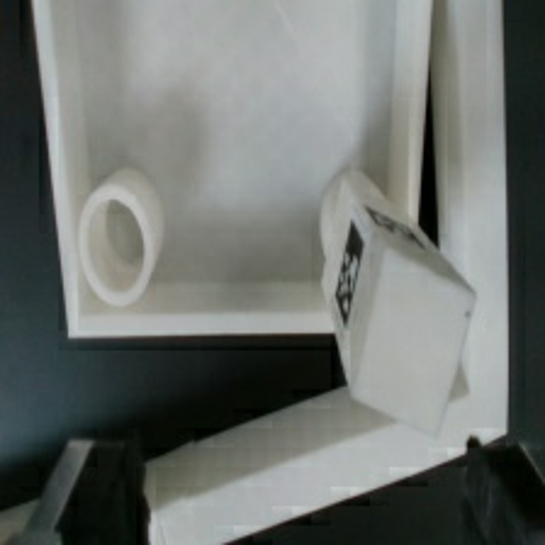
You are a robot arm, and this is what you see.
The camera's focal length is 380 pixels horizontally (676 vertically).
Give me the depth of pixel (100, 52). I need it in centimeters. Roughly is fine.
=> Depth: 19 cm.
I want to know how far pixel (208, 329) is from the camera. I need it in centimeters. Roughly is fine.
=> Its depth is about 19 cm.
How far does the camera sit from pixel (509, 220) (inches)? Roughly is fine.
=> 8 in.
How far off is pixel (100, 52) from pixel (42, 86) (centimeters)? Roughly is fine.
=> Estimated: 3 cm.
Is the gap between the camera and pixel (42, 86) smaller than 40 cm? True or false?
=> True.
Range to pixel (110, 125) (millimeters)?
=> Roughly 193 mm from the viewpoint.
